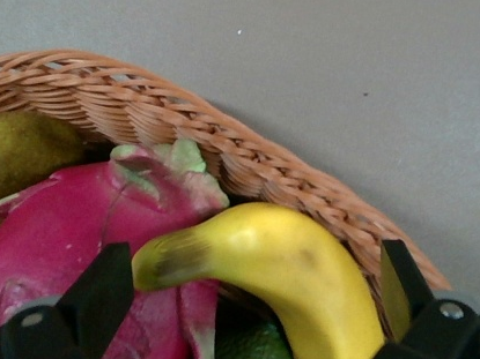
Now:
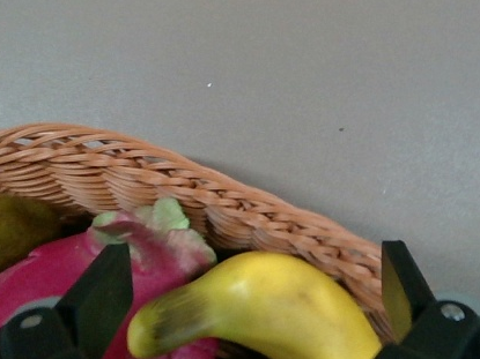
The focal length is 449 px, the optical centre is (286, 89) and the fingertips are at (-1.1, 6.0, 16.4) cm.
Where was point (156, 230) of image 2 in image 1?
[174, 169]
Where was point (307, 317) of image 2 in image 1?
[306, 273]
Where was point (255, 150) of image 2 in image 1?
[276, 103]
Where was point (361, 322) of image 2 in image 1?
[359, 284]
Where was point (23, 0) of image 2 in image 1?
out of view
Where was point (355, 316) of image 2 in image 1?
[353, 278]
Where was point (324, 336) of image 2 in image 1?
[320, 293]
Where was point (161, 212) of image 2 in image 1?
[180, 153]
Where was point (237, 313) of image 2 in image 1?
[238, 261]
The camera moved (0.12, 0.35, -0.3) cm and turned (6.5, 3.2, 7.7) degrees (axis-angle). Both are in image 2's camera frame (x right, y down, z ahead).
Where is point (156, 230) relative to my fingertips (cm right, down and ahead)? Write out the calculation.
Same point in image 1: (174, 169)
Lens distortion: small, but the parallax is too slight for a reliable depth
Depth by eye ≈ 19.5 cm
Right of the camera = (x - centre x) × depth / focal length = (156 - 286) × 19.5 / 449 = -5.6 cm
Down from the camera = (y - centre y) × depth / focal length = (230 - 89) × 19.5 / 449 = 6.1 cm
Offset = (right, down, depth) - fingertips = (-5.6, 6.1, 19.5) - (-1.1, 6.0, 16.4) = (-4.5, 0.1, 3.1) cm
Would the fingertips close on that exact spot? no
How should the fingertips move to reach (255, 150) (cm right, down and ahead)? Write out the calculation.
Same point in image 1: (276, 103)
Lens distortion: small
Without the rotation = (276, 103) rotated by (-6.5, -3.2, -7.7) degrees = (256, 157)
Disparity in y = 157 - 150 = 7 px, too small to triangulate
Depth by eye ≈ 26.8 cm
Right of the camera = (x - centre x) × depth / focal length = (255 - 286) × 26.8 / 449 = -1.9 cm
Down from the camera = (y - centre y) × depth / focal length = (150 - 89) × 26.8 / 449 = 3.6 cm
Offset = (right, down, depth) - fingertips = (-1.9, 3.6, 26.8) - (-1.1, 6.0, 16.4) = (-0.8, -2.4, 10.4) cm
Would the fingertips close on that exact spot? no
